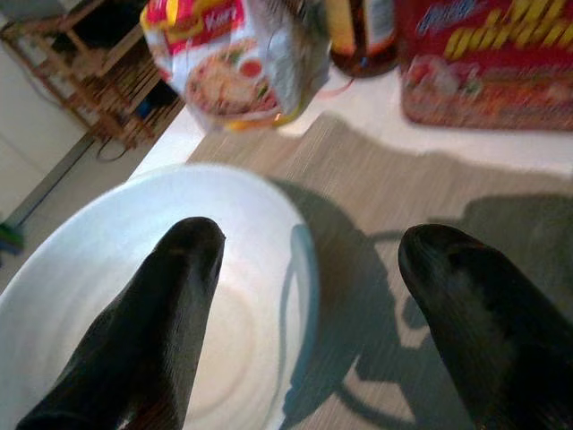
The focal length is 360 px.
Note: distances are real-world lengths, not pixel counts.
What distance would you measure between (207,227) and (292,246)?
0.08 metres

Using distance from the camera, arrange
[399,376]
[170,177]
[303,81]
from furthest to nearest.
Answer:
[303,81], [170,177], [399,376]

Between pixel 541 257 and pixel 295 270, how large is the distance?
0.12 metres

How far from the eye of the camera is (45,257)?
0.19 m

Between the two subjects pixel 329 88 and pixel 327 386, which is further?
pixel 329 88

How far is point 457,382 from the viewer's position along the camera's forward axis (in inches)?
3.03

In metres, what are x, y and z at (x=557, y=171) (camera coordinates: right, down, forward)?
(0.150, -0.021, 0.198)

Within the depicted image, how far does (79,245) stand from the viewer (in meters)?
0.20

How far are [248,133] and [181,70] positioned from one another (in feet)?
0.22

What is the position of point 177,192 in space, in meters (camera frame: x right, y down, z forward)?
(-0.059, -0.009, 0.200)

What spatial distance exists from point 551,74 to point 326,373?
0.18 m

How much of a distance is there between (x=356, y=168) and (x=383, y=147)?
2.6 cm

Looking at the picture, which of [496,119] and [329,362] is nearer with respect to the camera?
[329,362]

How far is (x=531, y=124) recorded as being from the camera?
0.20 metres

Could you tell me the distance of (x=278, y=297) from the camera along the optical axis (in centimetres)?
18.1

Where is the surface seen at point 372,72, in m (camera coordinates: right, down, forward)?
(0.071, -0.110, 0.291)

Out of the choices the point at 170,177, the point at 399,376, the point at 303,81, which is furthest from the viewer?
the point at 303,81

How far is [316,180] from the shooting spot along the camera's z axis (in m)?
0.24

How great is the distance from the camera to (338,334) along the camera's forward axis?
177 millimetres

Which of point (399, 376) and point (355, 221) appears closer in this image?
point (399, 376)

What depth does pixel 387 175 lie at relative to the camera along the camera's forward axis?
0.23 meters

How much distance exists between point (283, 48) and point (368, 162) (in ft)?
0.35

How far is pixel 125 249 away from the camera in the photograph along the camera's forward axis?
213 mm
